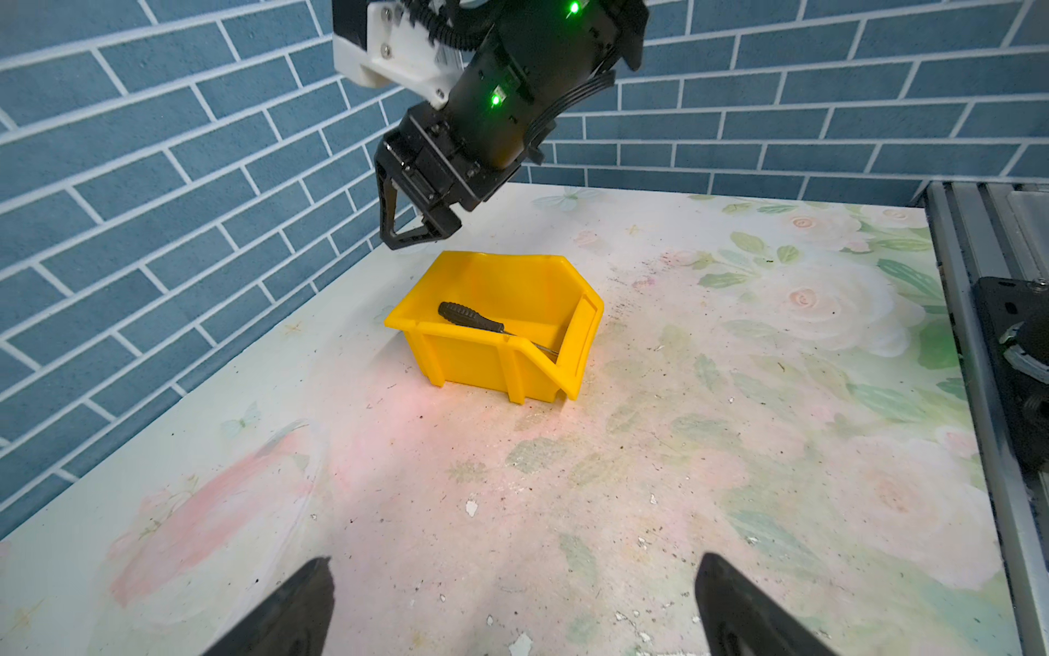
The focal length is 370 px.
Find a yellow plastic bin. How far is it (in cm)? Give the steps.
Pixel: (530, 292)
Edges: (402, 300), (592, 341)
Span in pixels = √((592 − 402)² + (341 − 300)²) = 194 px
Physical span ≈ 18.5 cm
Distance = focal length × physical span / span in pixels = 370 × 18.5 / 194 = 35.3 cm
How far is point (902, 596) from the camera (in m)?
0.208
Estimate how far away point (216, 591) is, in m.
0.273
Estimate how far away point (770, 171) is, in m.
0.559
